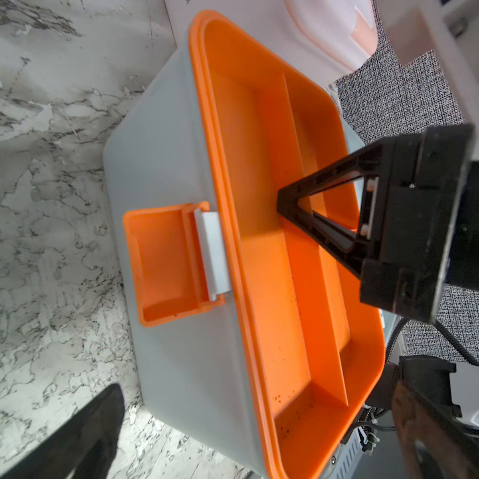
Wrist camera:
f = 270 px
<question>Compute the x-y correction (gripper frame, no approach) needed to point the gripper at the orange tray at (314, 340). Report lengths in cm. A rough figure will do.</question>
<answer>The gripper should go 4 centimetres right and 5 centimetres down.</answer>
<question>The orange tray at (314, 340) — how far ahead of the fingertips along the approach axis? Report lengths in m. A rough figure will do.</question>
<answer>Close to 0.08 metres.</answer>
